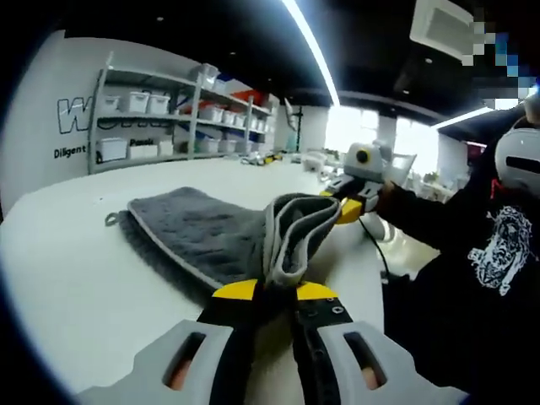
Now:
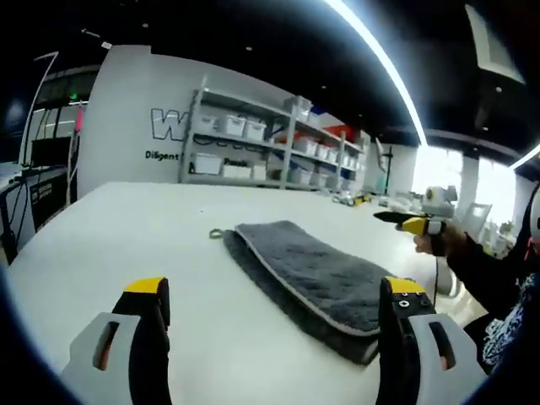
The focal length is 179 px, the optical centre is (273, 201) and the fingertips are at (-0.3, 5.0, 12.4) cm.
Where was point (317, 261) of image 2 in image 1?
[221, 226]
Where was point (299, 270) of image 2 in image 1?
[200, 241]
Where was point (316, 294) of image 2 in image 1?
[225, 271]
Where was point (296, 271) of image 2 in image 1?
[196, 243]
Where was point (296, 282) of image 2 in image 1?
[197, 258]
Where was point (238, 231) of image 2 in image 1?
[130, 209]
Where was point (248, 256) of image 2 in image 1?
[142, 237]
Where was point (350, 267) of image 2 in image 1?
[260, 224]
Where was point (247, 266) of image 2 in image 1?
[142, 248]
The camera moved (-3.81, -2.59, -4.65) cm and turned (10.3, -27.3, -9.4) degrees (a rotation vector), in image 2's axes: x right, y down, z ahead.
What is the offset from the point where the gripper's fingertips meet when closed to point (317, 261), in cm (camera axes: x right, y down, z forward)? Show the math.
Same point in image 1: (221, 226)
Lens distortion: too large to triangulate
Depth ≈ 27.1 cm
Right of the camera ≈ 7.1 cm
Down from the camera ≈ 9.5 cm
From the fingertips = (right, down, depth) - fingertips = (7.1, 9.5, 27.1) - (-0.3, 5.0, 12.4) = (7.4, 4.5, 14.7) cm
If I closed now, would that point be between the fingertips? no
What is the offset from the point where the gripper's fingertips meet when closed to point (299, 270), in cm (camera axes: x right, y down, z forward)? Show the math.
Same point in image 1: (200, 241)
Lens distortion: too large to triangulate
Depth ≈ 23.7 cm
Right of the camera ≈ 3.7 cm
Down from the camera ≈ 9.6 cm
From the fingertips = (right, down, depth) - fingertips = (3.7, 9.6, 23.7) - (-0.3, 5.0, 12.4) = (4.0, 4.6, 11.3) cm
If I closed now, would that point be between the fingertips? no
